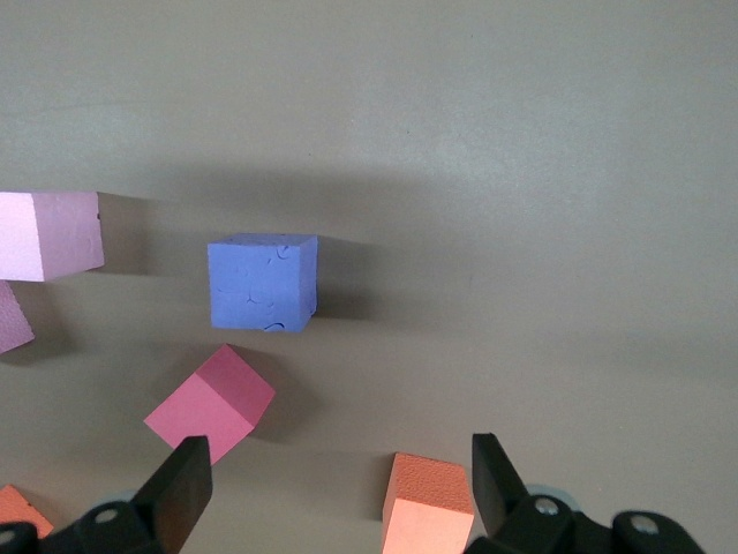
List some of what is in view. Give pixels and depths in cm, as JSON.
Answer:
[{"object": "purple block", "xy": [262, 283], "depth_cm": 29.7}]

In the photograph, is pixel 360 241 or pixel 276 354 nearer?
pixel 360 241

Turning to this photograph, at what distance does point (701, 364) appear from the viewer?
35.0 cm

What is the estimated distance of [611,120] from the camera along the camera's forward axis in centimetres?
31.5

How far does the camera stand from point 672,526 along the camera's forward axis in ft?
0.310

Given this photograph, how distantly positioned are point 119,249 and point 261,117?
158 mm

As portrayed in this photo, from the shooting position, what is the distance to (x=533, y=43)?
0.308m

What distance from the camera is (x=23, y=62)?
33.1 centimetres

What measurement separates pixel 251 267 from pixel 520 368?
8.86 inches

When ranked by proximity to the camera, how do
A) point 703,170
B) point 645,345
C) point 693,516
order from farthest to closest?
1. point 693,516
2. point 645,345
3. point 703,170

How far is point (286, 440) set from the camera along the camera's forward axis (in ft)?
1.272

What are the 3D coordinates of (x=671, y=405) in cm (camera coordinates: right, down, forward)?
(24.4, 10.3, 35.9)

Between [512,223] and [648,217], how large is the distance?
0.328ft

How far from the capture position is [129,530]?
0.098m

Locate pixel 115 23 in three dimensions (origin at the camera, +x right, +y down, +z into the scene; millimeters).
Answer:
(-185, -185, 321)

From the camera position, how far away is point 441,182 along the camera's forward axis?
13.08 inches

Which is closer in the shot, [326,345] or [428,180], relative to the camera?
[428,180]

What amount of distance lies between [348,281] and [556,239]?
6.36 inches
